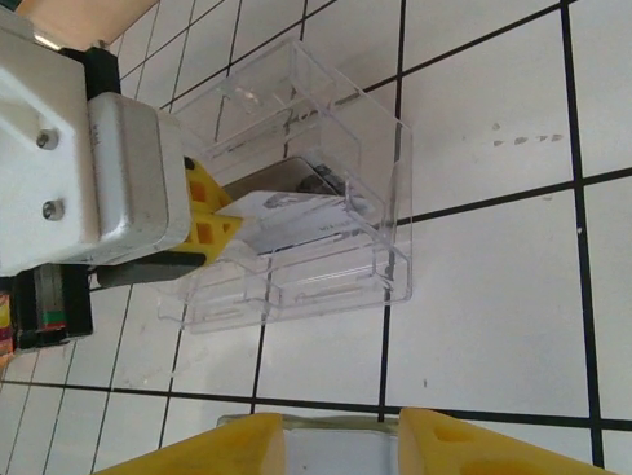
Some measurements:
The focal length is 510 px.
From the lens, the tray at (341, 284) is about 29.7 cm away.
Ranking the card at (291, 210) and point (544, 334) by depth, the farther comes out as the card at (291, 210).
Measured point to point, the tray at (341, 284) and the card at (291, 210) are 6.5 cm apart.
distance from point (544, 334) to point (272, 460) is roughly 16.7 cm
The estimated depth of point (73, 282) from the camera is 18.1 cm.
